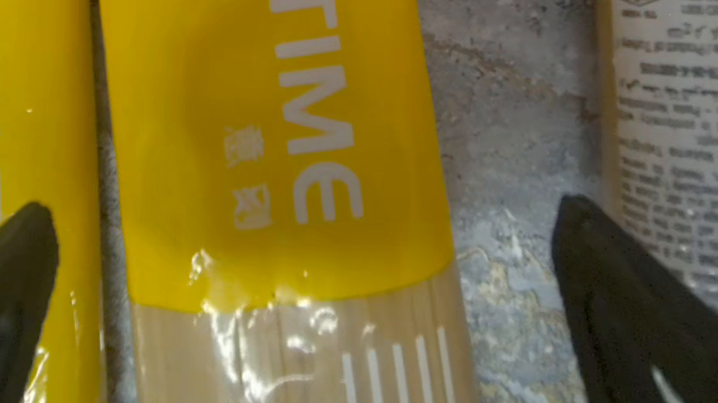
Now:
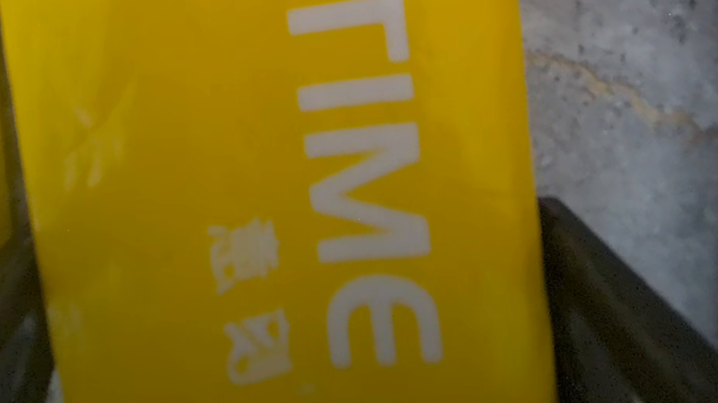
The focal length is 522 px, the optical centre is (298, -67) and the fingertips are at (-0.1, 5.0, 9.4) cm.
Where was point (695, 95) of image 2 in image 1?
[551, 71]
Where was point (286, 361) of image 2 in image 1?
[268, 218]
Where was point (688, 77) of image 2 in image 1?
[546, 59]
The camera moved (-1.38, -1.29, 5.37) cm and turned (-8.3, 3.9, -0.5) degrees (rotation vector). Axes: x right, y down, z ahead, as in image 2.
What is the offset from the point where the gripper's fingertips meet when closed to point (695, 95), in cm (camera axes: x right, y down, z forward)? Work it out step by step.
In image 1: (551, 71)
Lens distortion: small
Corrected for the turn = (551, 71) rotated by (8.3, -3.9, 0.5) degrees = (502, -8)
Parallax in x = 502 − 695 = -193 px
Pixels from centre = 502 − 298 = 204 px
Depth = (focal length × move right − pixels from centre × move ahead) ÷ parallax = (522 × (-1.38) − 204 × 5.37) ÷ (-193) = (-720.36 − 1095.48) ÷ (-193) = -1815.84 ÷ (-193) = 9.4 cm
Right of the camera = (x − centre x) × depth ÷ focal length = (695 − 298) × 9.4 ÷ 522 = 7.1 cm
Down from the camera = (y − centre y) × depth ÷ focal length = (95 − (-67)) × 9.4 ÷ 522 = 2.9 cm
Offset = (right, down, depth) − fingertips = (7.1, 2.9, 9.4) − (-0.1, 5.0, 9.4) = (7.2, -2.1, 0.0) cm
Is that point where the fingertips would close? no
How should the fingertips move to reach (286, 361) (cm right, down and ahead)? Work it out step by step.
In image 1: (268, 218)
Lens distortion: small
Corrected for the turn = (268, 218) rotated by (8.3, -3.9, 0.5) degrees = (233, 127)
Parallax in y = 127 − 361 = -234 px
Pixels from centre = 127 − (-67) = 194 px
Depth = (focal length × move down − pixels from centre × move ahead) ÷ parallax = (522 × (-1.29) − 194 × 5.37) ÷ (-234) = (-673.38 − 1041.78) ÷ (-234) = -1715.16 ÷ (-234) = 7.3 cm
Right of the camera ≈ -0.1 cm
Down from the camera ≈ 5.7 cm
Offset = (right, down, depth) − fingertips = (-0.1, 5.7, 7.3) − (-0.1, 5.0, 9.4) = (0.0, 0.7, -2.1) cm
Is that point where the fingertips would close? yes
